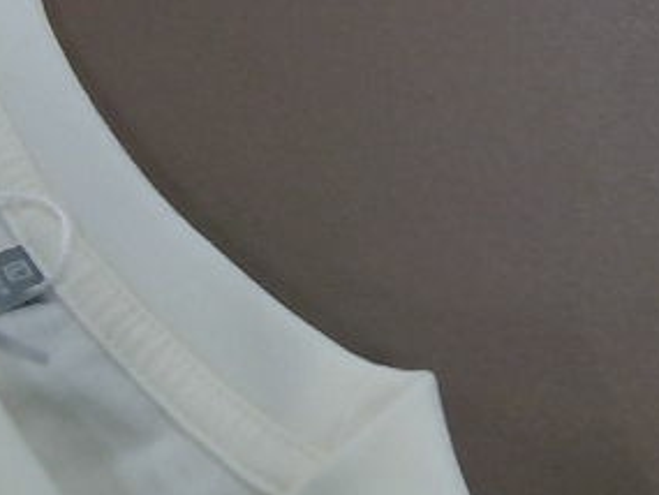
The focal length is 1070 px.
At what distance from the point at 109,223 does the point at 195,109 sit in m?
0.03

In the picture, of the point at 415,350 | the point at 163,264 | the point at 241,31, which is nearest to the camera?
the point at 415,350

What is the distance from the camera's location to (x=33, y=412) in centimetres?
21.8

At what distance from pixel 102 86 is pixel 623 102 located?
0.12m

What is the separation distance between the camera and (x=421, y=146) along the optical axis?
226mm

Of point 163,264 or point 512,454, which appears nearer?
point 512,454

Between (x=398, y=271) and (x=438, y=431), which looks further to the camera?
(x=398, y=271)

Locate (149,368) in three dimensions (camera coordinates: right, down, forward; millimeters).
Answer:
(-35, 24, 217)

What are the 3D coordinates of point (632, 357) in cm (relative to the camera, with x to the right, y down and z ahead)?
(5.6, 2.1, 19.4)

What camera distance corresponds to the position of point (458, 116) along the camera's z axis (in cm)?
22.7

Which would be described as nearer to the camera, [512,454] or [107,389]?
[512,454]

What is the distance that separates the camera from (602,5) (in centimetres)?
23.1

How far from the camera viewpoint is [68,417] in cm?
21.6

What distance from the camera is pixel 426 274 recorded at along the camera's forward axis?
21.3cm

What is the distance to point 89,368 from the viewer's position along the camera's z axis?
220 mm

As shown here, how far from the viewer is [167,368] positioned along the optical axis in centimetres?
21.6

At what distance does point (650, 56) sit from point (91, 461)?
5.52 inches

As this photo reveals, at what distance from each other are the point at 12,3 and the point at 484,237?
0.13 m

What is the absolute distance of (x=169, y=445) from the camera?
0.21 metres

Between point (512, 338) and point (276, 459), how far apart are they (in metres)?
0.05

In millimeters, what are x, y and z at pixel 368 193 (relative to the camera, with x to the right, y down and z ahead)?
(8, -11, 224)

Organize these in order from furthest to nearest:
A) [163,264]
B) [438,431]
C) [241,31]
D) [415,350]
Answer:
[241,31] → [163,264] → [415,350] → [438,431]

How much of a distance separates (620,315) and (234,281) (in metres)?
0.08
